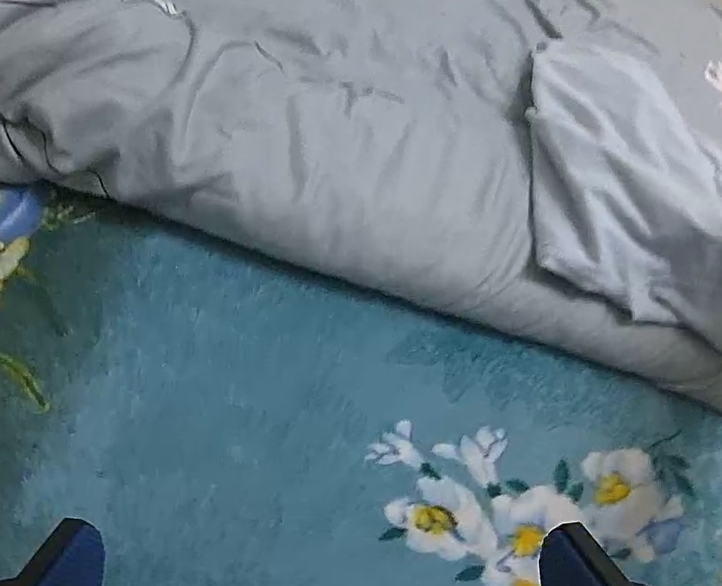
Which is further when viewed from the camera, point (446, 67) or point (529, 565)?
point (446, 67)

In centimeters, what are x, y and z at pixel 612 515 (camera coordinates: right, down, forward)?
(17.2, 14.2, 30.4)

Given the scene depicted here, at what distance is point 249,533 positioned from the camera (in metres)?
0.261

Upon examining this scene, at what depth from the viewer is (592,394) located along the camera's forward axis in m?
0.342

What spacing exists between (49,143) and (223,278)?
0.145 metres

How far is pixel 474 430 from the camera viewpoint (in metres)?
0.315

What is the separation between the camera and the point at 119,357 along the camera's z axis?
287 mm

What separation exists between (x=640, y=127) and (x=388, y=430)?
372 millimetres

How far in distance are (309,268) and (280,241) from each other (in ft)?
0.089

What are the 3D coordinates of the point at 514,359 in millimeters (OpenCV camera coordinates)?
(103, 42, 342)

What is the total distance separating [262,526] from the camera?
0.866 ft

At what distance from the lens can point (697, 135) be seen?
1.612ft

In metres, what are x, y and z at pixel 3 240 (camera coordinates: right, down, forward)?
(-0.241, -0.043, 0.301)

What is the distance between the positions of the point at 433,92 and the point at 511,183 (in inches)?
3.86

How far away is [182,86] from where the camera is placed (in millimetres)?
299

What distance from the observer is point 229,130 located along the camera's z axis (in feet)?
0.996

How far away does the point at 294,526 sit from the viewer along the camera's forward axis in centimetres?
26.8

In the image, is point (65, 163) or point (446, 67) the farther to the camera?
point (446, 67)

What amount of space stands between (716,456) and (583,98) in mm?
319

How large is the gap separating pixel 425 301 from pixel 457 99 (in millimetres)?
161

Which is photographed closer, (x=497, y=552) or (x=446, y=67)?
(x=497, y=552)
